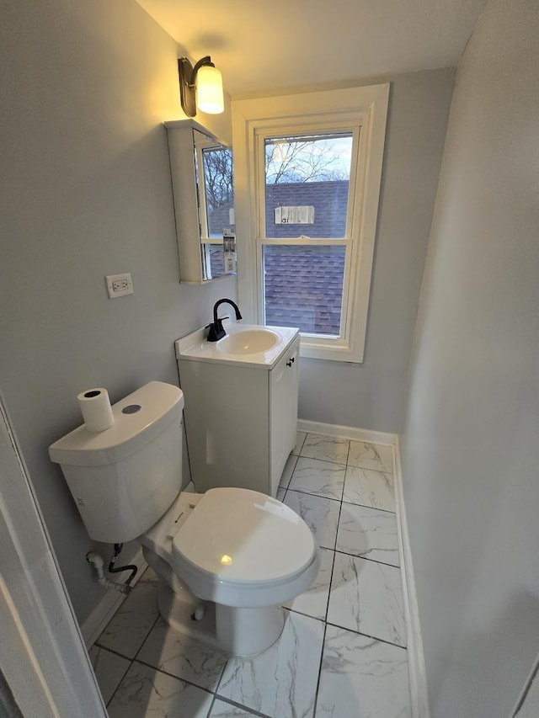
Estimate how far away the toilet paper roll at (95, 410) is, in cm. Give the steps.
Edge pixels: (90, 389), (102, 432)
Actual span ≈ 12.8 cm
Span in the image = √((102 - 90)² + (432 - 389)²) = 45 px
Focal length ≈ 310 px
Distance = focal length · actual span / span in the image = 310 · 12.8 / 45 = 88.2 cm
